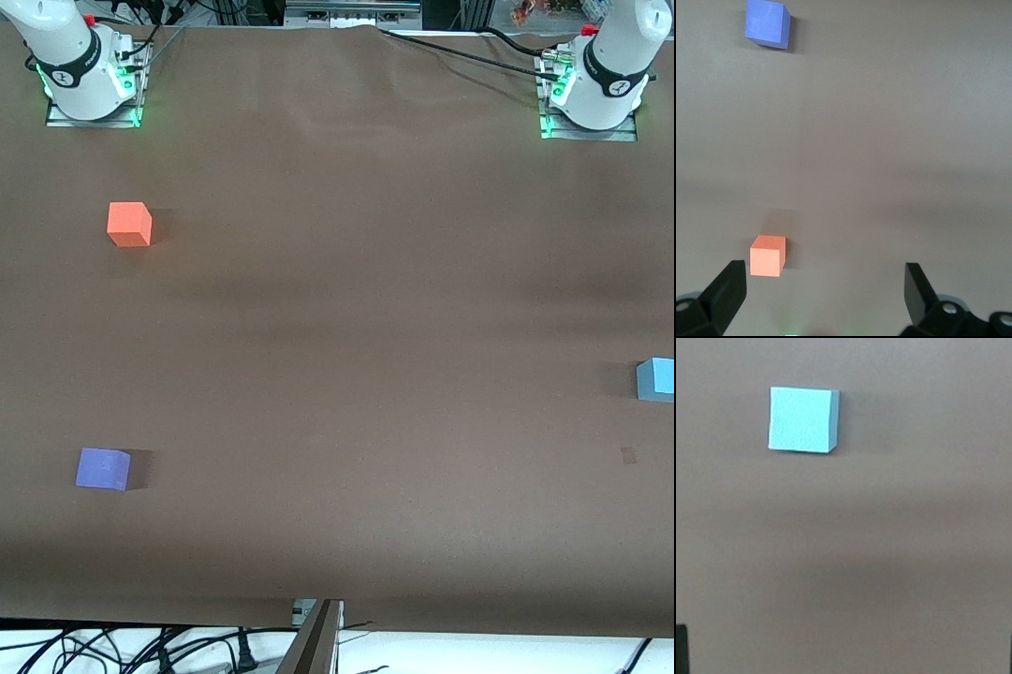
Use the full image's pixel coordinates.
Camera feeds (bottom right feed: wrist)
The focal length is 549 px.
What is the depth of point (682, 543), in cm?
60.8
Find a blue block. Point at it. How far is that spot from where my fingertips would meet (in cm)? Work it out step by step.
Where the fingertips would meet: at (852, 638), depth ≈ 16.4 cm
Blue block: at (803, 422), depth ≈ 53.1 cm
Forward = object depth − fingertip depth = 53.1 − 16.4 = 36.7 cm
Right of the fingertips ≈ -7.0 cm
Down from the fingertips ≈ -7.2 cm
Distance = √(forward² + right² + down²) = √(36.7² + (-7.0)² + (-7.2)²) = 38.0 cm
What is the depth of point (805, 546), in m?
0.604
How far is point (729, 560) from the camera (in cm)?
60.8
